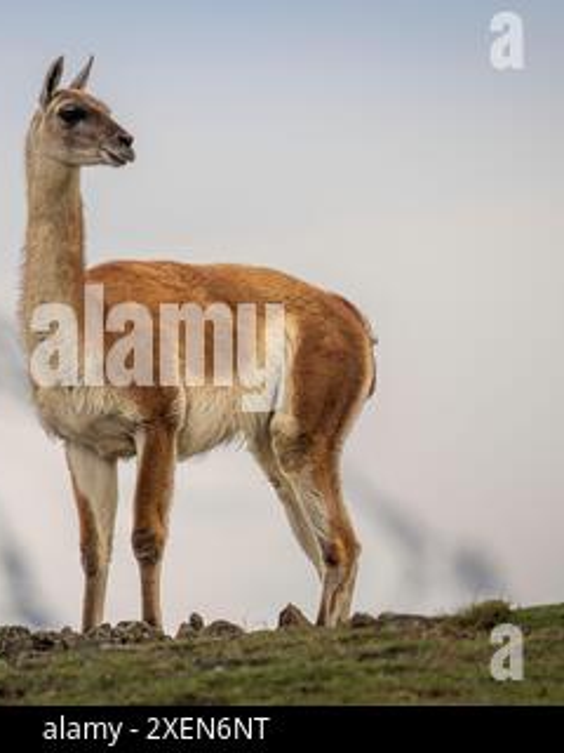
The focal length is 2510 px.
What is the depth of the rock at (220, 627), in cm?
2025.8
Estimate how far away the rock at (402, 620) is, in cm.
2002.3
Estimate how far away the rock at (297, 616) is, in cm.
2129.7
